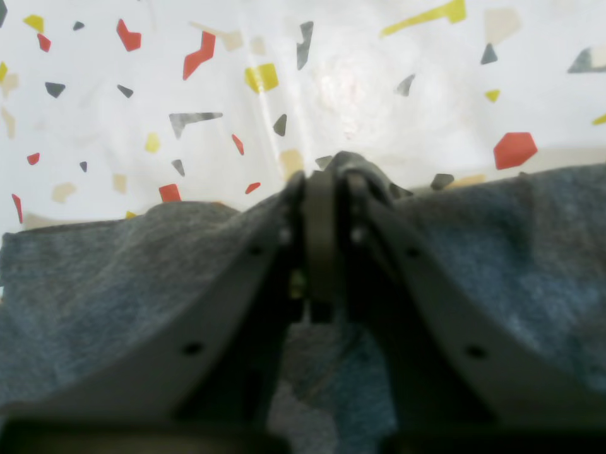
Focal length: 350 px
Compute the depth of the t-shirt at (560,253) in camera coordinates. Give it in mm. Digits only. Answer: 97
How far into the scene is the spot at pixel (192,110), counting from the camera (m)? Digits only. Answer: 0.146
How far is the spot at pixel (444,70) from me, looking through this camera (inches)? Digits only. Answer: 4.6
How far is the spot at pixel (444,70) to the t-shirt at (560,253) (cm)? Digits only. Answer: 7.1
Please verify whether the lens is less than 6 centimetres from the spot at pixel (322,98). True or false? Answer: False.
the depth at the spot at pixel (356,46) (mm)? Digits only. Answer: 123
